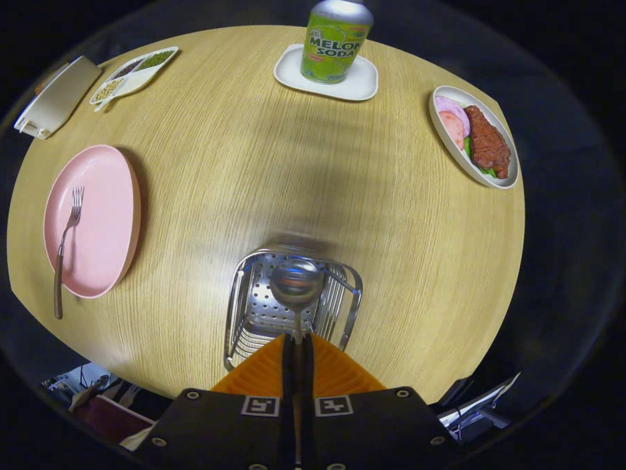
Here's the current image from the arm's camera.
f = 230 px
Depth estimate for the small white tray at <364, 82>, please.
Answer: Approximately 22.1 centimeters.
Work out whether the round table at <266, 168> or the spot at pixel <464, 370> is the more distant one.
Answer: The spot at pixel <464, 370>.
Hey, which is nearer the camera, the spot at pixel <363, 240> or the spot at pixel <273, 384>?
Answer: The spot at pixel <273, 384>.
Along the viewing direction, how far away is the spot at pixel <172, 377>?
Answer: Approximately 19.4 centimeters.
What is the distance between the camera and the spot at pixel <459, 275>?
Answer: Approximately 24.0 centimeters.
